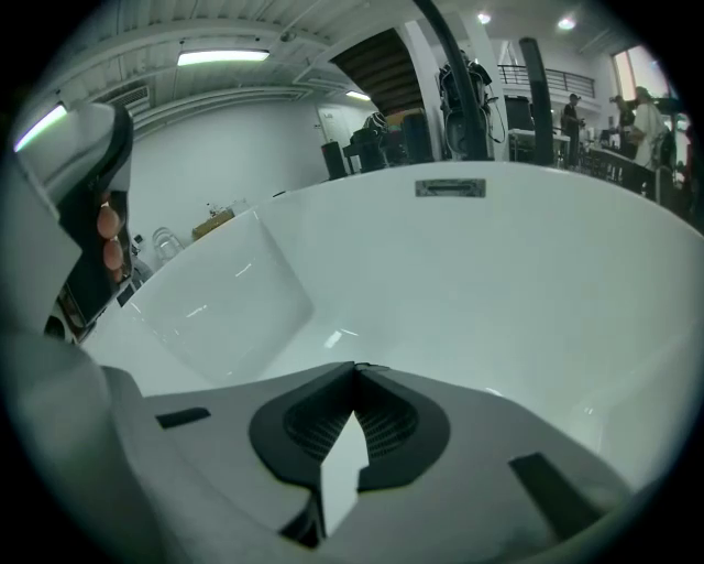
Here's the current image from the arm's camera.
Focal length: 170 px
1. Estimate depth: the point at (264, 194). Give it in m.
2.80
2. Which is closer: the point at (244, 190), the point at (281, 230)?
point at (281, 230)
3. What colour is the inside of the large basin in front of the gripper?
The inside of the basin is white.
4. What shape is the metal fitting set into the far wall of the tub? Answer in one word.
Rectangular
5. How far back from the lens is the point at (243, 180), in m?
2.42
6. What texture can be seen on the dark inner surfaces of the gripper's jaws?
The dark inner surfaces of the jaws are covered in fine ridges.
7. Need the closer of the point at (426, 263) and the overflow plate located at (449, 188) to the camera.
overflow plate located at (449, 188)
